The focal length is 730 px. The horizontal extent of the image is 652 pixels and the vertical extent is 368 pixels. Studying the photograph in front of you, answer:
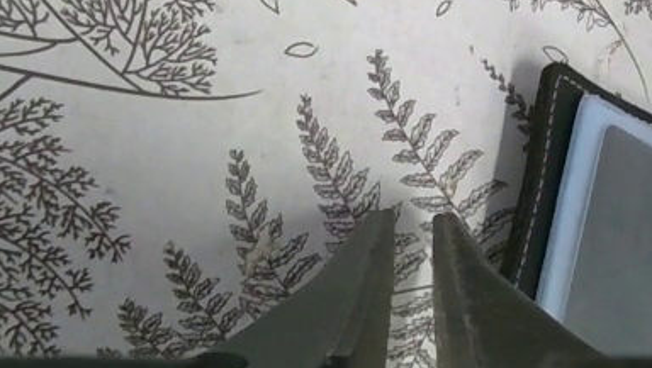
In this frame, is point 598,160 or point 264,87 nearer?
point 264,87

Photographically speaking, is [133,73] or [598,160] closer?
[133,73]

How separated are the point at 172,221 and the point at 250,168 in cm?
1.7

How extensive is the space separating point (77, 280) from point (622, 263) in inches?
4.65

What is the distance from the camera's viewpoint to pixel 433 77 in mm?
160

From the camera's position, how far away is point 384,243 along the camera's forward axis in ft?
0.43

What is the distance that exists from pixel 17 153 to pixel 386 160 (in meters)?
0.07

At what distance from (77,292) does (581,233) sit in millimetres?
106

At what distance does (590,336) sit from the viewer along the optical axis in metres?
0.16

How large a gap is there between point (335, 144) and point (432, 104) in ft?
0.08

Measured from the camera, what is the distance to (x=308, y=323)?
0.09 meters

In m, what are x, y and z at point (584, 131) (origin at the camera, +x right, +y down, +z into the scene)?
(0.061, -0.012, 0.164)

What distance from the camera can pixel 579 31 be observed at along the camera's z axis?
177 mm

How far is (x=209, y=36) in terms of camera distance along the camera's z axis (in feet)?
0.46

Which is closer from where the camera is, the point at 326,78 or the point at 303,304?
the point at 303,304

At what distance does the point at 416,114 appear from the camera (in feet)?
0.52

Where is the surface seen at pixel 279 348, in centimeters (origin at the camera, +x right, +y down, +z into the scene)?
(-0.5, 1.8, 8.3)

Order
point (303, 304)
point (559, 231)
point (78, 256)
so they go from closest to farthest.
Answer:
point (303, 304) → point (78, 256) → point (559, 231)

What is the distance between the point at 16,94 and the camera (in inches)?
5.02

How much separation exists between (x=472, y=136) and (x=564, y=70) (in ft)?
0.10

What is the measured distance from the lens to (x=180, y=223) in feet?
0.45

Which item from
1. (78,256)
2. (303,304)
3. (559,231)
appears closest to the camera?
(303,304)

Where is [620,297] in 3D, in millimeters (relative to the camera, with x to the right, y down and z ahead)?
(70, 27, 168)
